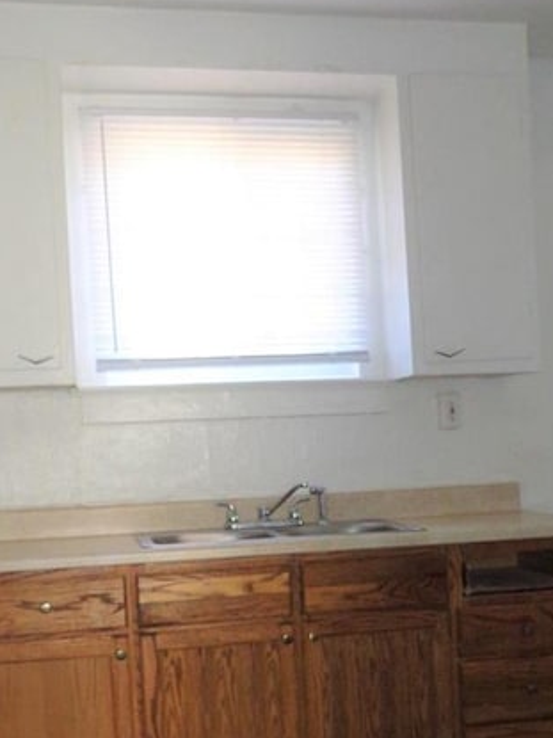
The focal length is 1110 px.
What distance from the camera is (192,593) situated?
293 cm

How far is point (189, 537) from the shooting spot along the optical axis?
3.31m

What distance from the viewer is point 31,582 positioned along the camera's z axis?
2858mm

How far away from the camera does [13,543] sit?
3.28 m

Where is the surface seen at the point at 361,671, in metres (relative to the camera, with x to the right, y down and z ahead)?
(0.23, 0.83, 2.99)

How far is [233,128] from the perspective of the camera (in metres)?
3.63

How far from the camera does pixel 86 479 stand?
345 centimetres

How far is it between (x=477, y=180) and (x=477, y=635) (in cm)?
138

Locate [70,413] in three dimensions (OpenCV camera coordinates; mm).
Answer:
(-629, 141, 3449)

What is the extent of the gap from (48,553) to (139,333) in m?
0.84

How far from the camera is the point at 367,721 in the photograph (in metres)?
2.98

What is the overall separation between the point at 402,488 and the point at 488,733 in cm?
89

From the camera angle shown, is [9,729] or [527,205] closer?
[9,729]

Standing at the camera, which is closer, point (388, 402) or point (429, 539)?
point (429, 539)

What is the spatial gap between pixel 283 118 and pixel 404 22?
1.56ft

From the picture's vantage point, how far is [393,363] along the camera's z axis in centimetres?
356

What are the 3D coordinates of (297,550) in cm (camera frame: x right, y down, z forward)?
(6, 49, 299)

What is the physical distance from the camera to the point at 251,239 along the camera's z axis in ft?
11.8

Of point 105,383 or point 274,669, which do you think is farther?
point 105,383

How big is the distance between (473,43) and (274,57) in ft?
2.03

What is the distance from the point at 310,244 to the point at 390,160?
362 millimetres
